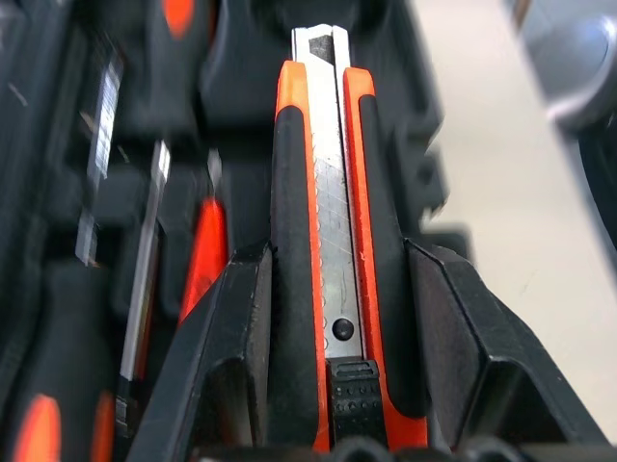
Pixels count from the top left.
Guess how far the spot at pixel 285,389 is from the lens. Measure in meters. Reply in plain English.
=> From where the picture was taken, the spot at pixel 285,389 is about 0.083 m away.
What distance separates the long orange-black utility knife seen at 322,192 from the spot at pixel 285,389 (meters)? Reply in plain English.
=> The straight-line distance between the long orange-black utility knife seen at 322,192 and the spot at pixel 285,389 is 0.058 m.
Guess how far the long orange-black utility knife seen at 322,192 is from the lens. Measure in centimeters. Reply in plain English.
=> Seen from the camera, the long orange-black utility knife seen at 322,192 lies at a depth of 11.7 cm.
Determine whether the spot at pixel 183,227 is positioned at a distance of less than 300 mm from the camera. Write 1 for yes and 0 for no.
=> 1
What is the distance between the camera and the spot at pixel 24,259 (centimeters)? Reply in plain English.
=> The spot at pixel 24,259 has a depth from the camera of 11.7 cm.
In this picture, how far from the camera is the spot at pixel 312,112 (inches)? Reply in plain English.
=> In this image, the depth of the spot at pixel 312,112 is roughly 5.2 in.
